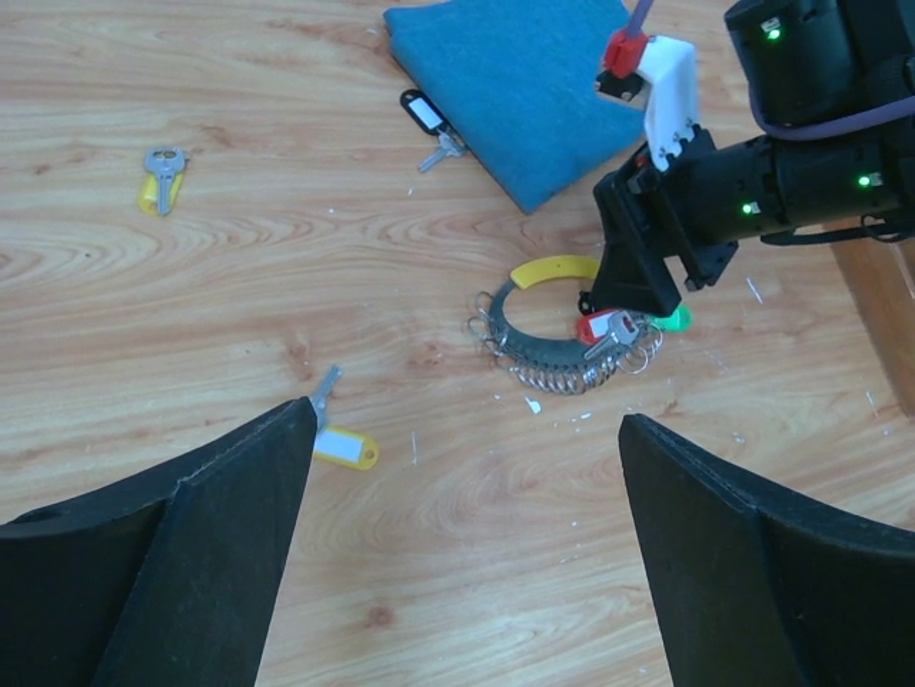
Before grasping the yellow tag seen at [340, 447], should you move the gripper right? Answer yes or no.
No

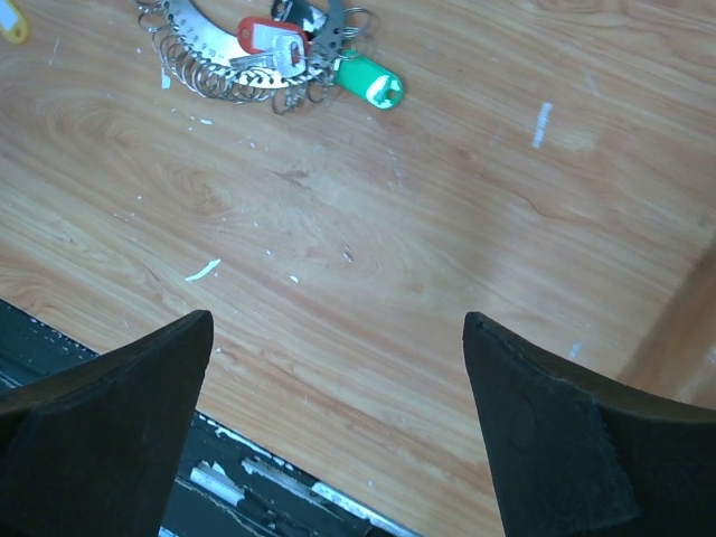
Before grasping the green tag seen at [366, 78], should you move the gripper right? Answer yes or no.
Yes

